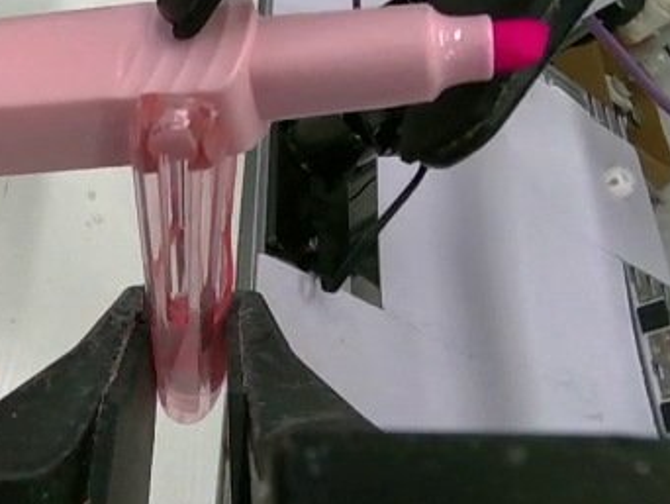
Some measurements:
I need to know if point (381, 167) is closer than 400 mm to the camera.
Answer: No.
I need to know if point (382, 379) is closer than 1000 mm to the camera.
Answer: Yes.
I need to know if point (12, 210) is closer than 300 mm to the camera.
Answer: No.
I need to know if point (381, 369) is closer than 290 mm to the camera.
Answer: No.
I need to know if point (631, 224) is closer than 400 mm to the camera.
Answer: No.
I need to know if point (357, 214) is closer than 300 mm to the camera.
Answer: No.
